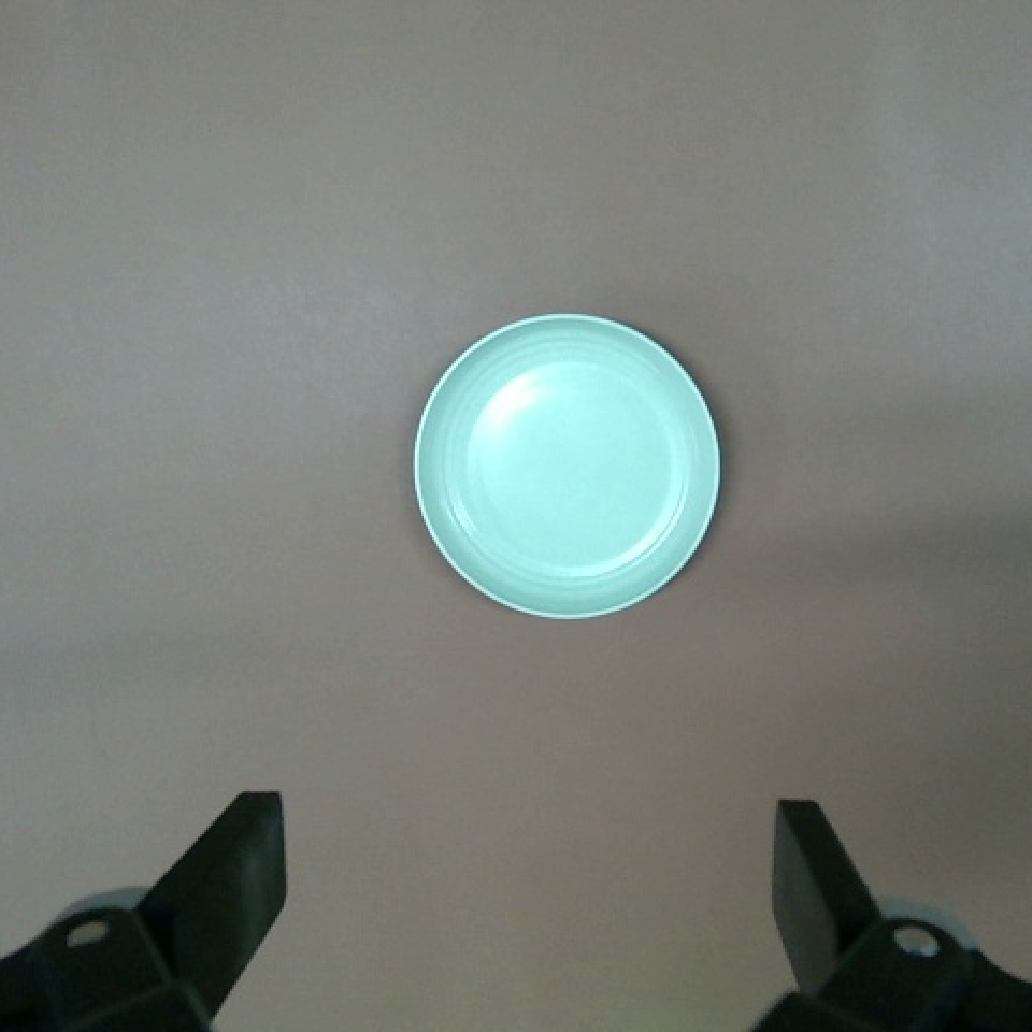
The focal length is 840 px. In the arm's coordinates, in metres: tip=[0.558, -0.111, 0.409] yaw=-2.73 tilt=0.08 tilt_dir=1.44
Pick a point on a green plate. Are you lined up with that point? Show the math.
Green plate: pixel (566, 463)
Where the gripper would land: (594, 519)
Gap right in the picture ~ -0.018 m
Gap up in the picture ~ 0.038 m
Picture right, in the arm's axes = (cos(yaw), sin(yaw)) = (cos(-2.73), sin(-2.73)) = (-0.916, -0.400)
Picture up, in the arm's axes = (-sin(yaw), cos(yaw)) = (0.400, -0.916)
Move = gap right * picture right + gap up * picture up = -0.018 * (-0.916, -0.400) + 0.038 * (0.400, -0.916) = (0.032, -0.028) m
Target = tip + move = (0.558, -0.111) + (0.032, -0.028) = (0.590, -0.139) m
Distance to move = sqrt(0.032**2 + (-0.028)**2) = 0.043 m
Lined up (within 0.02 m)? 0.043 >= 0.02, so no
